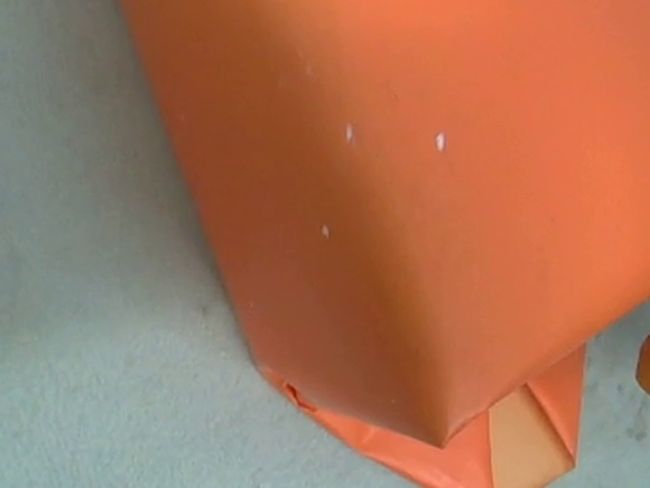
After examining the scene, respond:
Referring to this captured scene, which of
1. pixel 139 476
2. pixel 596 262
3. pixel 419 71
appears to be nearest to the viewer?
pixel 419 71

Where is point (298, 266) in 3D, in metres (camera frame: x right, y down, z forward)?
(-0.005, 0.005, 0.143)

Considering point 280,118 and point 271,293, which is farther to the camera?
point 271,293

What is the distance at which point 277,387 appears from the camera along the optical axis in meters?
0.19

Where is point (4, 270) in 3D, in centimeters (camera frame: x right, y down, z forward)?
(-7.2, 0.6, 15.8)

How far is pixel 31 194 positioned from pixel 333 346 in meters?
0.08

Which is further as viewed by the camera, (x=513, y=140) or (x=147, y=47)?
(x=147, y=47)

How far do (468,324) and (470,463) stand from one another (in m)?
0.10

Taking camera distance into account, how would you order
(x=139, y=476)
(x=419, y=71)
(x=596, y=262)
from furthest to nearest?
(x=139, y=476) > (x=596, y=262) > (x=419, y=71)

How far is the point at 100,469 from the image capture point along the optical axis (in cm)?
16.4

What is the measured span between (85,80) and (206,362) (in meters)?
0.08

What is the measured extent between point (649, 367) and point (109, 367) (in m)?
0.16

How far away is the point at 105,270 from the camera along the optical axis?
169 mm

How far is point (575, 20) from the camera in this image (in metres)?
0.15

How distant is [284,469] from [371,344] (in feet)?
0.24

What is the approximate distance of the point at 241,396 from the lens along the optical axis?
184mm

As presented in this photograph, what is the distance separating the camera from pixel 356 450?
0.656 ft

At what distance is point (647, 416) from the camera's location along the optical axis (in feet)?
0.88

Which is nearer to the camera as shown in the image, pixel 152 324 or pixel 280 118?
pixel 280 118

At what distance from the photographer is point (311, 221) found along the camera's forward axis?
0.13m

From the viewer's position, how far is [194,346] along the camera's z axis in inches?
7.04

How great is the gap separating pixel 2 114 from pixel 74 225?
0.097 ft

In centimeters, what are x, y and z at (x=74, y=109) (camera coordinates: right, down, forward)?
(-6.0, -3.2, 16.9)
